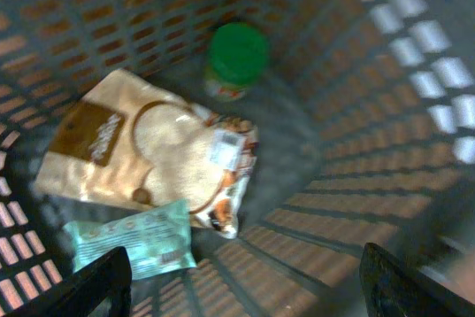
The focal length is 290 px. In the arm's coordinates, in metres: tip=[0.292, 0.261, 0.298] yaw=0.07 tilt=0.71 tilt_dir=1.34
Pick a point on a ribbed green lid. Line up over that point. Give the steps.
Ribbed green lid: pixel (240, 43)
Where the gripper would land: (191, 232)
Gap right in the picture ≈ 0.038 m
Gap up in the picture ≈ 0.210 m
Picture right, in the arm's axes = (cos(yaw), sin(yaw)) = (cos(0.07), sin(0.07)) = (0.998, 0.070)
Picture up, in the arm's axes = (-sin(yaw), cos(yaw)) = (-0.070, 0.998)
Move = gap right × picture right + gap up × picture up = 0.038 × (0.998, 0.070) + 0.210 × (-0.070, 0.998) = (0.023, 0.212) m
Target = tip + move = (0.292, 0.261) + (0.023, 0.212) = (0.315, 0.473) m
Length of the move = √(0.023² + 0.212²) = 0.213 m
Lined up already (within 0.02 m)? 0.213 ≥ 0.02, so no
